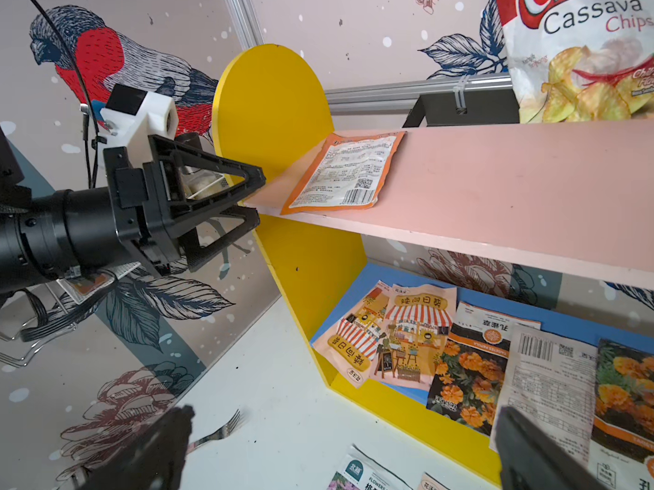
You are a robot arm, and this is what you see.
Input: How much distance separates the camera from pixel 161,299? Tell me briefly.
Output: The camera is 69.7 cm from pixel 161,299.
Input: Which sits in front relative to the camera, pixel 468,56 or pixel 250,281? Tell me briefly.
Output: Pixel 468,56, it seems.
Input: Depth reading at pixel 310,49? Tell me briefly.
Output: Its depth is about 64.0 cm.
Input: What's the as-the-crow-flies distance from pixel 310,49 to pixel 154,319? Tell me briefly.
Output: I get 62.9 cm.
